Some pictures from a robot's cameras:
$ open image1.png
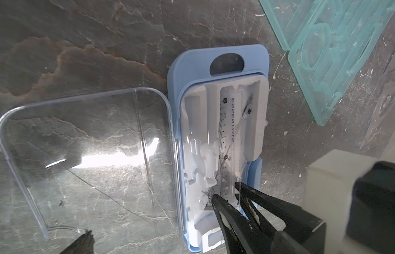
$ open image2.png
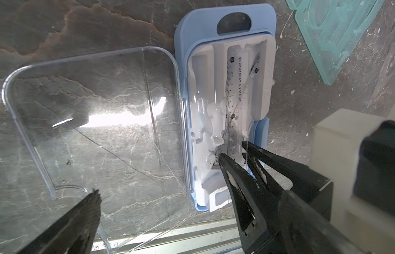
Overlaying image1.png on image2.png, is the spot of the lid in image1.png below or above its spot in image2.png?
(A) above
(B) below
(B)
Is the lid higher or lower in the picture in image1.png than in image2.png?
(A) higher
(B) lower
(B)
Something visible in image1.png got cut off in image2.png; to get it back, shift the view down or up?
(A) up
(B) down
(A)
